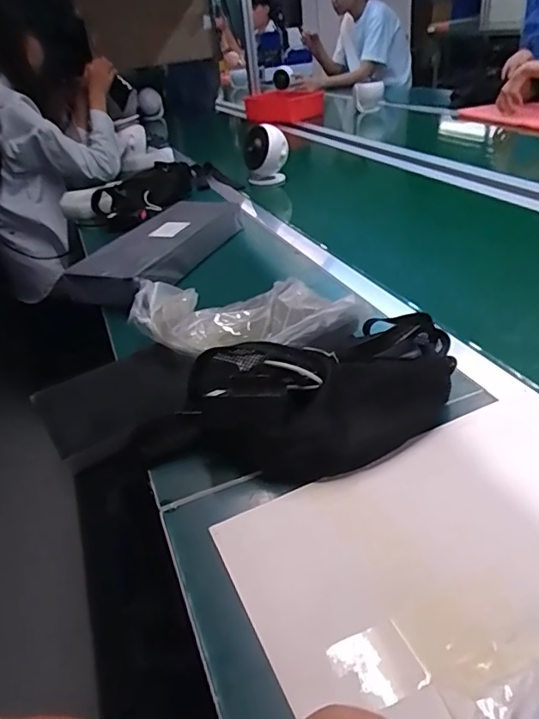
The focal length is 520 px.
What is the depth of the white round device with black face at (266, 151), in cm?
126.5
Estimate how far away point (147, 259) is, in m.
0.858
